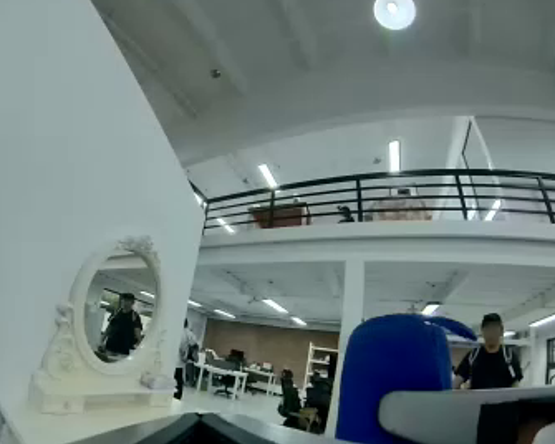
Operator: depth from camera for the surface at (x=67, y=159)
In millimetres, please. Answer in a sentence.
Robot: Looking through the camera, the surface at (x=67, y=159) is about 798 mm away.
Operator: What is the depth separation between the surface at (x=55, y=212) and the surface at (x=411, y=250), the farther of the two (millimetres)? Answer in a sentence.
Robot: From the viewpoint, the surface at (x=411, y=250) is farther than the surface at (x=55, y=212) by approximately 2072 mm.
Operator: Is the surface at (x=370, y=178) more than 6000 mm from where the picture was taken? Answer yes or no.
Robot: No.
Operator: Find the distance between the surface at (x=396, y=320) and the camera. In millimetres, please. Answer in a sentence.
Robot: The surface at (x=396, y=320) is at a depth of 157 mm.
Operator: Guess how far the surface at (x=106, y=204) is from the lens. In millimetres, please. Answer in a sentence.
Robot: The surface at (x=106, y=204) has a depth from the camera of 960 mm.
Operator: Please give distance of the surface at (x=260, y=214) from the surface at (x=396, y=320). In millimetres, please. Answer in a sentence.
Robot: The segment joining the surface at (x=260, y=214) and the surface at (x=396, y=320) has a length of 3906 mm.
